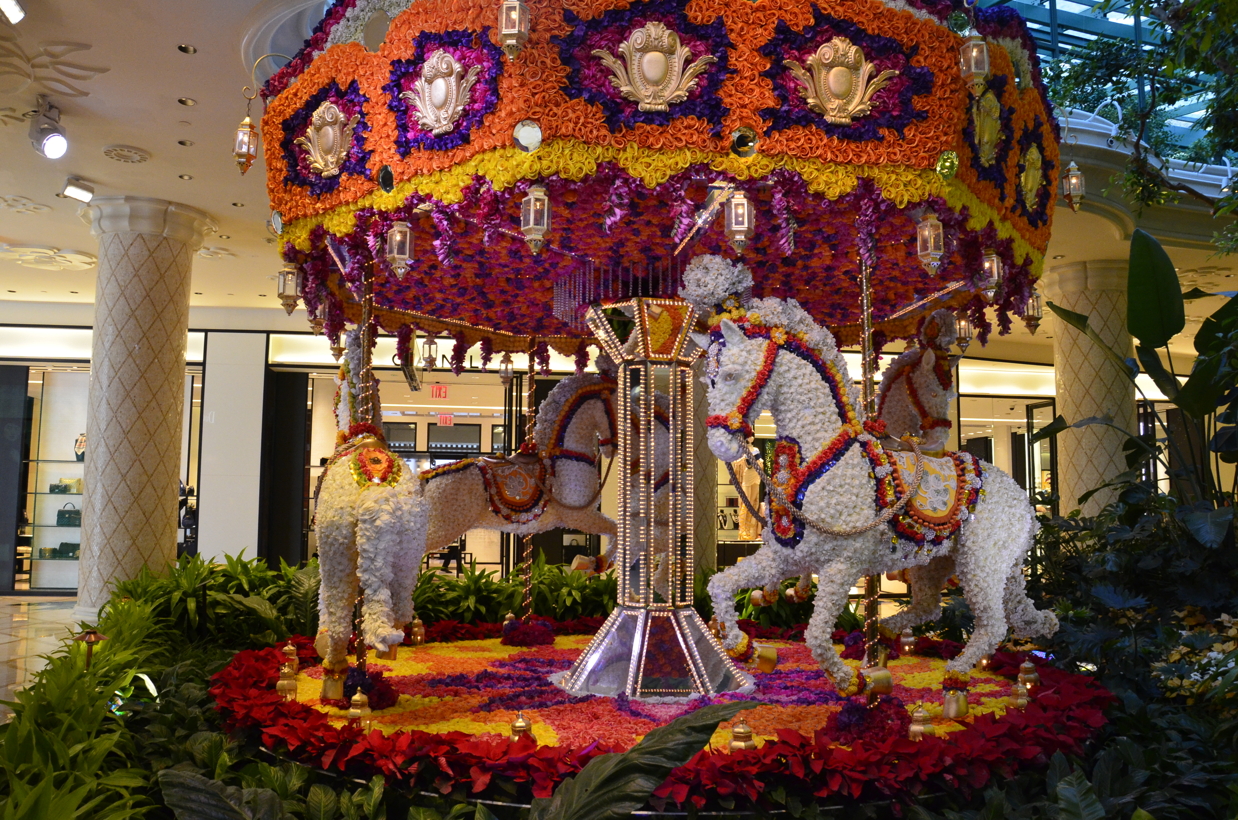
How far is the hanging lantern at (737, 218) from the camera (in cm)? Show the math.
Opposite edges: (738, 190), (740, 253)
Actual size ≈ 28.4 cm
Apparent size = √((740 - 738)² + (253 - 190)²) = 63 px
Focal length ≈ 930 px
Depth = focal length × actual size / apparent size = 930 × 28.4 / 63 = 419.2 cm
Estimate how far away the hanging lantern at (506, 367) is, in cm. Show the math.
Opposite edges: (505, 351), (505, 386)
Actual size ≈ 34.7 cm
Apparent size = 386 - 351 = 35 px
Depth = focal length × actual size / apparent size = 930 × 34.7 / 35 = 922.0 cm
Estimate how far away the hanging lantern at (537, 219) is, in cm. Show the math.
Opposite edges: (535, 184), (535, 253)
Actual size ≈ 31.5 cm
Apparent size = 253 - 184 = 69 px
Depth = focal length × actual size / apparent size = 930 × 31.5 / 69 = 424.6 cm
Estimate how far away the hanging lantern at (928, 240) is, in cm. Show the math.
Opposite edges: (930, 213), (931, 274)
Actual size ≈ 29.7 cm
Apparent size = √((931 - 930)² + (274 - 213)²) = 61 px
Depth = focal length × actual size / apparent size = 930 × 29.7 / 61 = 452.8 cm
